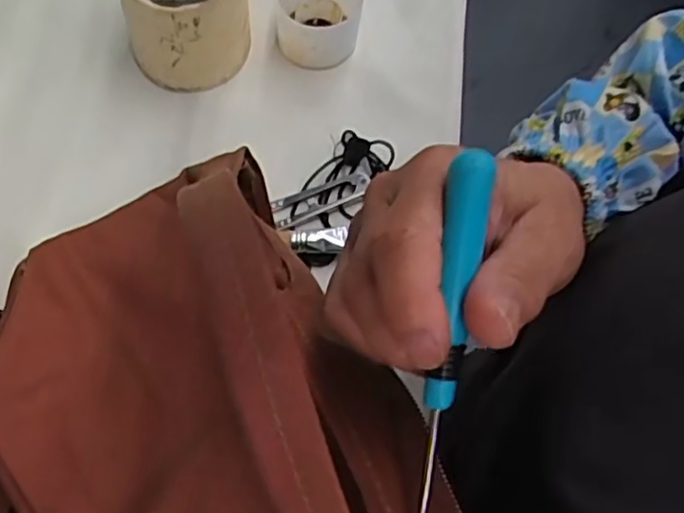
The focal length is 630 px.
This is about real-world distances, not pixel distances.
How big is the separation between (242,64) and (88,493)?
0.328 meters

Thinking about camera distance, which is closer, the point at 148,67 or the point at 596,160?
the point at 596,160

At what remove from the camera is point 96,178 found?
1.432 ft

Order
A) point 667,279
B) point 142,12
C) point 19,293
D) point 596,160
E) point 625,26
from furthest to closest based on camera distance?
point 625,26 → point 142,12 → point 19,293 → point 596,160 → point 667,279

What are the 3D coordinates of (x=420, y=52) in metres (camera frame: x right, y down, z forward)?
(0.054, -0.150, 0.511)

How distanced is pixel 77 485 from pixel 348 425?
159mm

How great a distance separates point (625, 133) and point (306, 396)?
19.1 centimetres

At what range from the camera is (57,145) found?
1.440ft

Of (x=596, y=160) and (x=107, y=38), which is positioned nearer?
(x=596, y=160)

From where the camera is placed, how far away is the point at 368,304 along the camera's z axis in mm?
204

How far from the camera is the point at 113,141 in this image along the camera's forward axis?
17.50 inches

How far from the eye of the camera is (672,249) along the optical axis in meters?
0.228

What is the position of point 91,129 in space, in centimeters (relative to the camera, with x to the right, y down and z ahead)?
(-18.1, -9.2, 44.4)

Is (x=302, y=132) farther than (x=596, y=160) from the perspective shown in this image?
Yes

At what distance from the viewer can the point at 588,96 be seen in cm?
27.8

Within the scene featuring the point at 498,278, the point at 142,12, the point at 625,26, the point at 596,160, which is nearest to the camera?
the point at 498,278

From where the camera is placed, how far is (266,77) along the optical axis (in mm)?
488

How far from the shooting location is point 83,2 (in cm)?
46.8

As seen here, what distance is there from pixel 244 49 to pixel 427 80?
139 millimetres

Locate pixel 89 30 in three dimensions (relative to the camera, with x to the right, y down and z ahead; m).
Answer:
(-0.187, -0.167, 0.462)

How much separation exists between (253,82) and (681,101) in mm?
282

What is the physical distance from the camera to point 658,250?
23.1 centimetres

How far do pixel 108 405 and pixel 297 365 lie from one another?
199 mm
